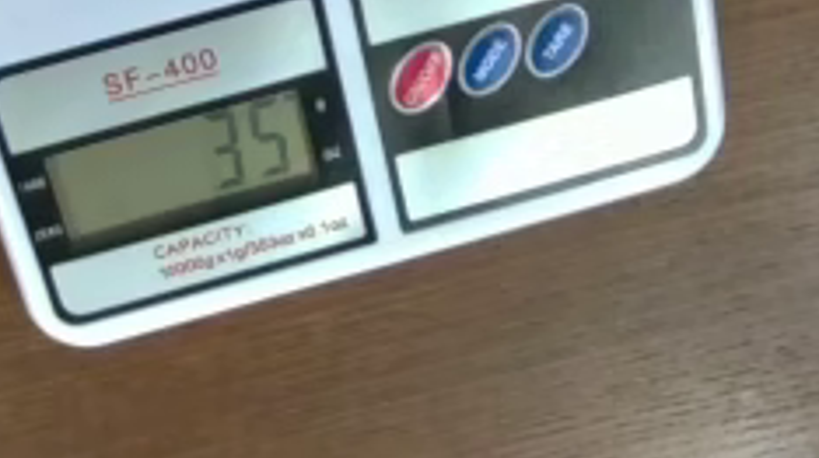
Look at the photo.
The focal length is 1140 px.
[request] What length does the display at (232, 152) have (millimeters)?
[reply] around 51 mm
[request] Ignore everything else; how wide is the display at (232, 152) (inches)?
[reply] around 0.7 in
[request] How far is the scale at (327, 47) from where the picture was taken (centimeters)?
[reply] around 22.5 cm
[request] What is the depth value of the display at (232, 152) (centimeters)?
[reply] around 22.9 cm
